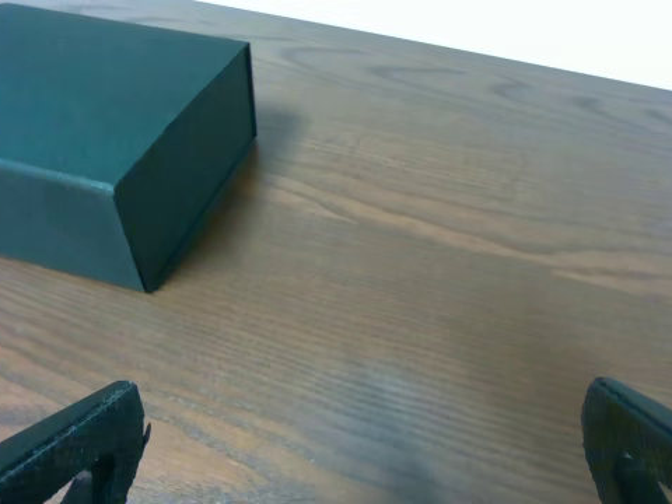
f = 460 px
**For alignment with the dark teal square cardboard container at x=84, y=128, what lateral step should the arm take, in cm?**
About 15 centimeters to the left.

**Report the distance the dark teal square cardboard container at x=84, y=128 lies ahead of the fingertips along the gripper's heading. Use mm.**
About 174 millimeters, forward only.

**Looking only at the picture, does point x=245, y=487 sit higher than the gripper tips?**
No.

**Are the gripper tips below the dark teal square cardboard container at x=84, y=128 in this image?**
Yes.

